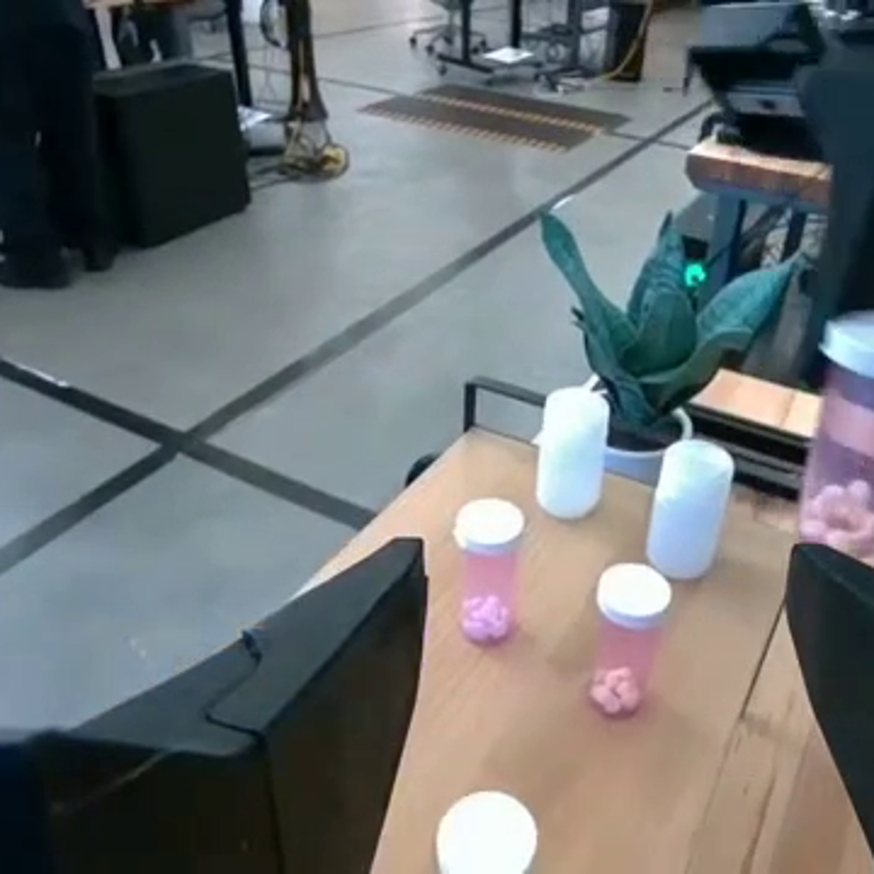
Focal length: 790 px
- Rotate this image 180 degrees: would the white cap @ <489, 824> then appear higher than the white-capped bottle @ <576, 421>?
- Yes.
- If the white-capped bottle @ <576, 421> were slid sideways to the nearer side edge of the photo, which edge would it reach, left or right?
- Right.
- Going from the top of the image toward the bottom, which do you get to later: the white-capped bottle @ <576, 421> or the white cap @ <489, 824>?
- The white cap.
